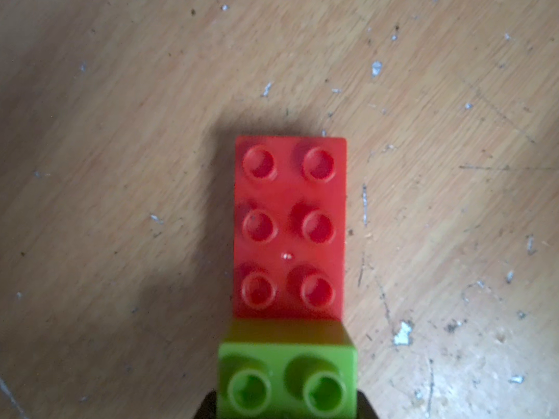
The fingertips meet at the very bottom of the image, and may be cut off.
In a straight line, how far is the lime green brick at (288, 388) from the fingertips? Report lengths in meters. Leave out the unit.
0.020
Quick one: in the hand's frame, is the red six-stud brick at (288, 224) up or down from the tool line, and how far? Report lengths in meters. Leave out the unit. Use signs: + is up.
0.041
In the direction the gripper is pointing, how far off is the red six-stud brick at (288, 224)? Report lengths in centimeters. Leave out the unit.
2.2
